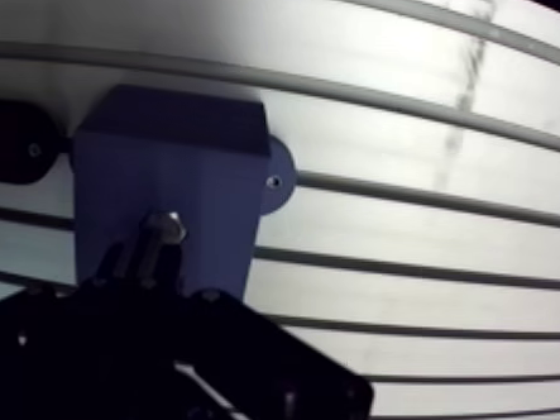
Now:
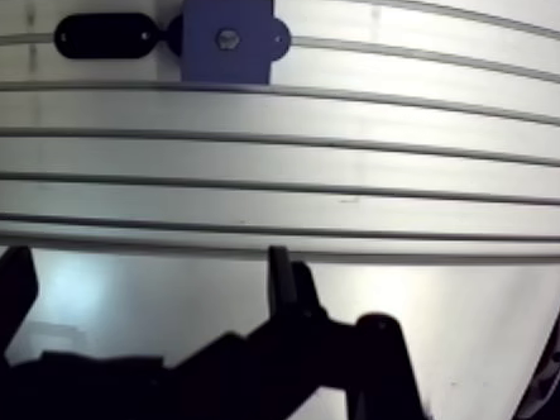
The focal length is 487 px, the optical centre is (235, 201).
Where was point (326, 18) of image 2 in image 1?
[366, 143]
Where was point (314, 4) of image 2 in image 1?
[344, 115]
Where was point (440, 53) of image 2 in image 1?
[532, 208]
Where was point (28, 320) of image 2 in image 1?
out of view
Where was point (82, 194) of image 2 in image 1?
out of view
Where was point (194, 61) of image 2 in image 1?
[97, 261]
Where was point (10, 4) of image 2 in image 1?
out of view
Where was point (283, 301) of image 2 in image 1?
moved
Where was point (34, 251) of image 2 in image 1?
out of view
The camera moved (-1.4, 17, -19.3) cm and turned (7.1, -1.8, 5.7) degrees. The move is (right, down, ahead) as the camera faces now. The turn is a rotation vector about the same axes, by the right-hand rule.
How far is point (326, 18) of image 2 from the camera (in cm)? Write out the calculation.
Same point in image 1: (366, 143)
Lens distortion: too large to triangulate
Estimated depth ~ 43.9 cm
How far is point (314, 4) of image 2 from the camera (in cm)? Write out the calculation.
Same point in image 1: (344, 115)
Lens distortion: too large to triangulate
Estimated depth ~ 43.5 cm
